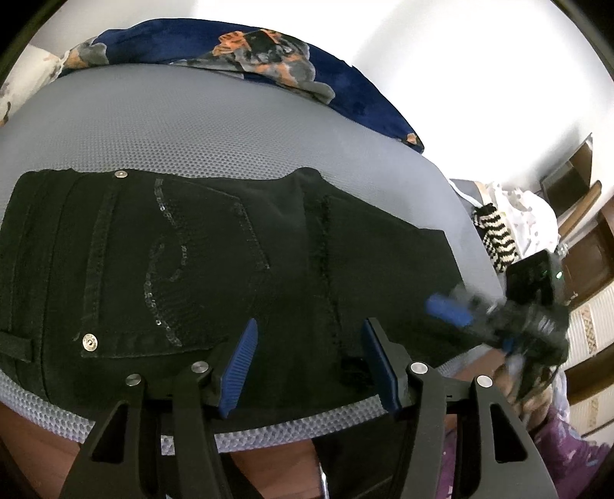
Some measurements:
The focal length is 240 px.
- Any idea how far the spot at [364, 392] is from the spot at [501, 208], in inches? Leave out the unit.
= 43.7
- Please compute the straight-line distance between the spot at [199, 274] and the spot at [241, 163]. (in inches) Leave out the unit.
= 6.0
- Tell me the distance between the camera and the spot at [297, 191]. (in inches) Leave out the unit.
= 8.8
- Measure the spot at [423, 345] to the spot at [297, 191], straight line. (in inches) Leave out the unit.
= 8.1
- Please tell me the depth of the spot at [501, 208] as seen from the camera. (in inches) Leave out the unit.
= 31.4
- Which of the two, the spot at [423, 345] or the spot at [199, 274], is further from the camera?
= spot at [423, 345]
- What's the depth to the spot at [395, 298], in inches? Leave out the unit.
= 8.9
